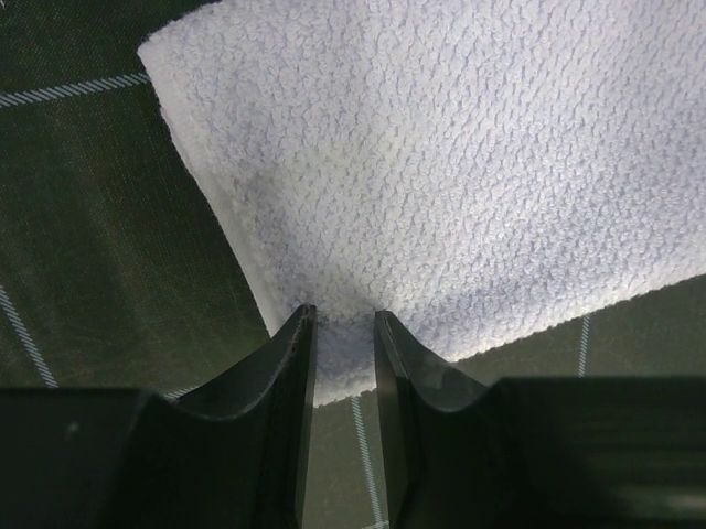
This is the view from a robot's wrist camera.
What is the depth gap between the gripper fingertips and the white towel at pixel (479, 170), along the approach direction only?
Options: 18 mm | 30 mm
30 mm
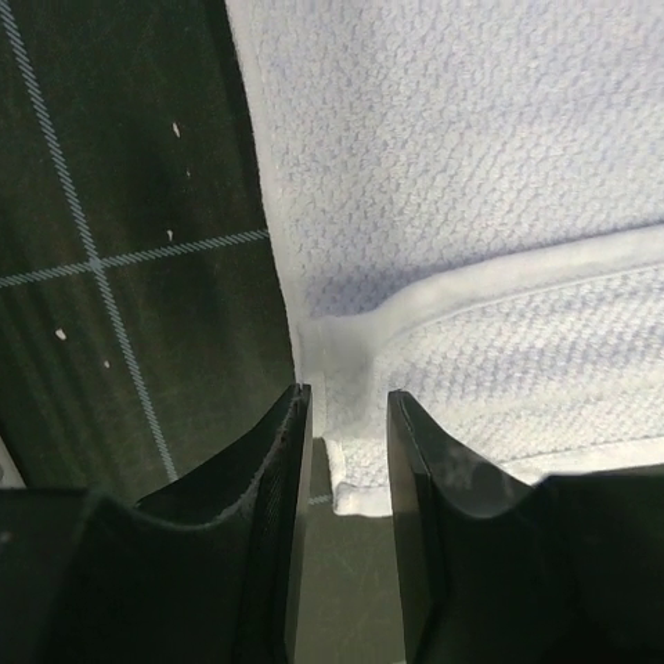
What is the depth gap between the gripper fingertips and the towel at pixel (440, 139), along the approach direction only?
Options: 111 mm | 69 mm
69 mm
